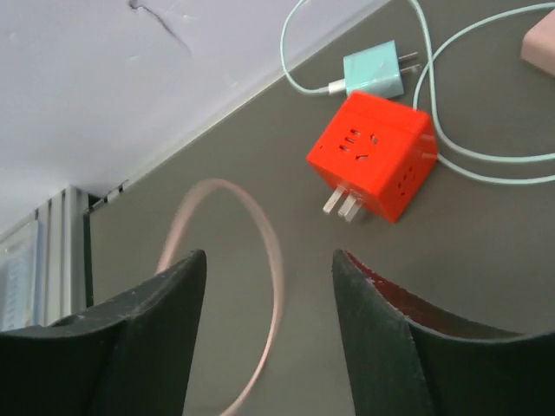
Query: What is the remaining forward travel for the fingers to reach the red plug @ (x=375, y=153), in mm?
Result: 77
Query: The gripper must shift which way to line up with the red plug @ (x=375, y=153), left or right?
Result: right
